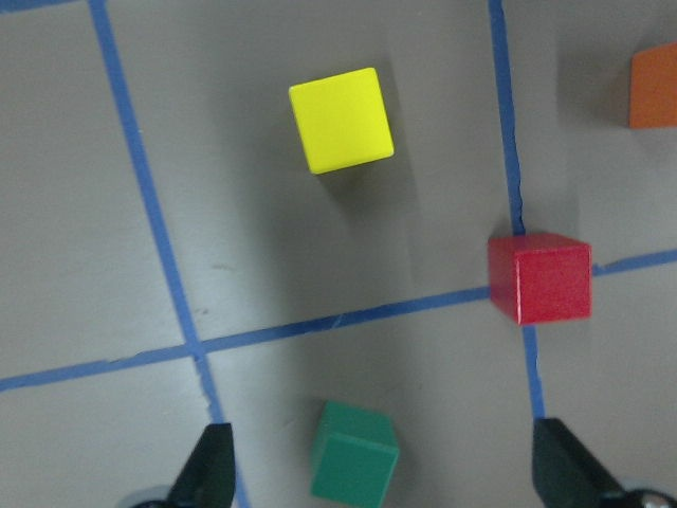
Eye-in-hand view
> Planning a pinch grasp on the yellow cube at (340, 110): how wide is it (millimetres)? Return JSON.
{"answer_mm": 48}
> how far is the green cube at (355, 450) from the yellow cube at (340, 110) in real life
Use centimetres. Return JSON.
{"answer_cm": 21.5}
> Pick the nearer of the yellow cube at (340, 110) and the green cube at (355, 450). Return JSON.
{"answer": "yellow cube"}
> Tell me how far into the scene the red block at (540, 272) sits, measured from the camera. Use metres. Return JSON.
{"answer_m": 0.295}
